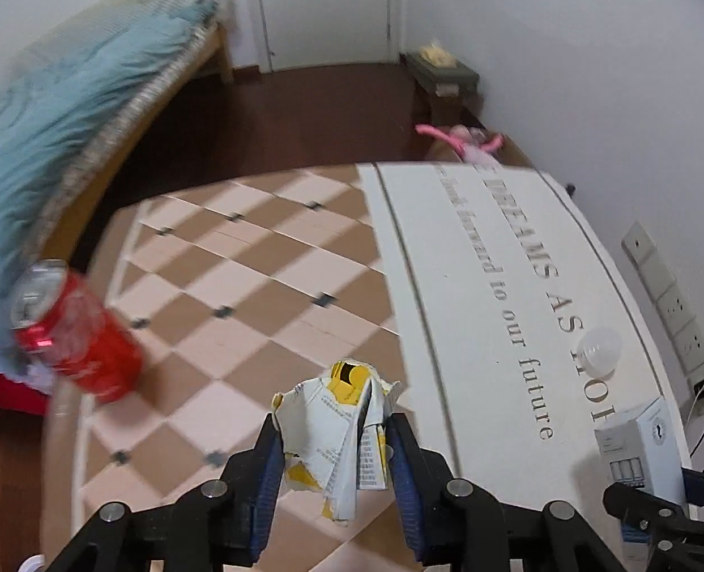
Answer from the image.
How far is the surface at (117, 430) from where the picture was taken? No need to be exact. It's about 23 cm away.
delta depth the surface at (543, 198) vs the surface at (178, 407)? No need to be exact. It's 19 cm deeper.
Which sits closer to the camera, the surface at (75, 410) or the surface at (619, 340), in this frame? Pretty sure it's the surface at (75, 410).
Depth of the surface at (587, 547) from the viewer? No need to be exact. Close to 4 cm.
